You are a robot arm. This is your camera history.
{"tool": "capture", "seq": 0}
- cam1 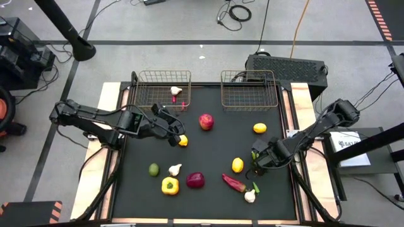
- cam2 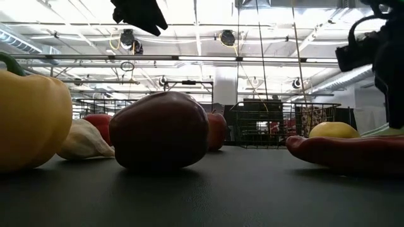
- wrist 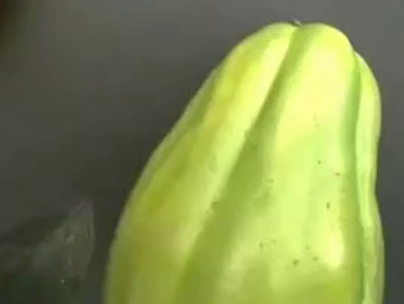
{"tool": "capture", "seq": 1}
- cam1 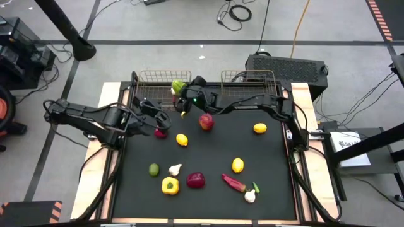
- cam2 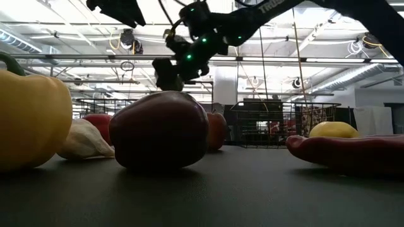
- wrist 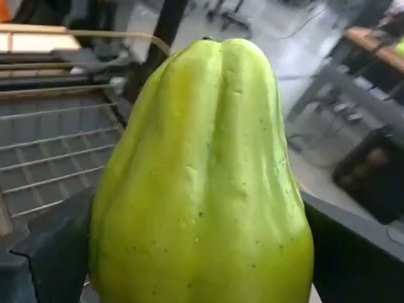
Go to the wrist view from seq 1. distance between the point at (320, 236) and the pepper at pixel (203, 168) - 46 millimeters
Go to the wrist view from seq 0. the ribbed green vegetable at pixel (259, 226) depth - 98 millimeters
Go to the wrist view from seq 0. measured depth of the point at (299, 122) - 106 millimeters
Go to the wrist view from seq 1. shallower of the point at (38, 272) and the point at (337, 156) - The point at (38, 272)
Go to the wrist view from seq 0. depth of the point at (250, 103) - 111 millimeters
